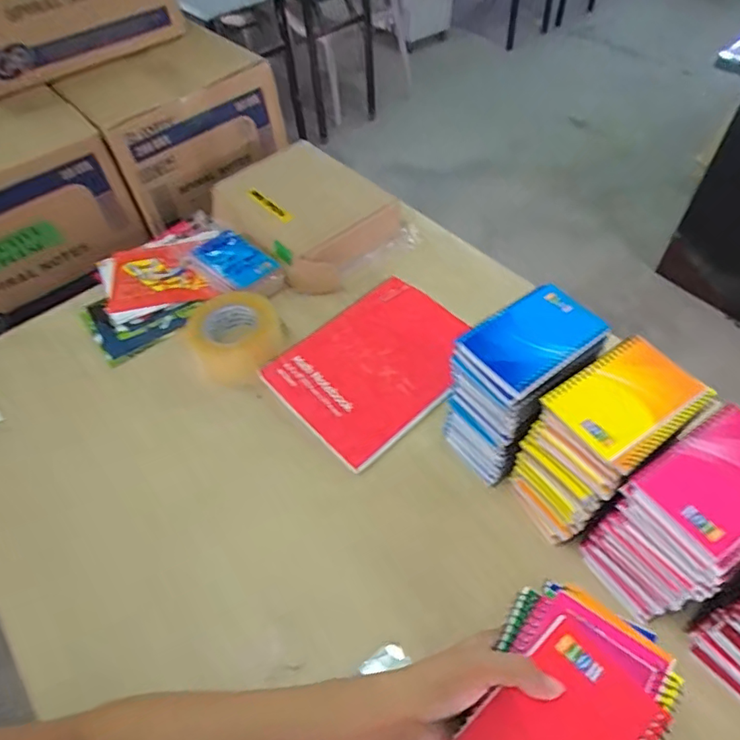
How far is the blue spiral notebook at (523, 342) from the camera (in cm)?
53.7
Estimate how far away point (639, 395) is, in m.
0.493
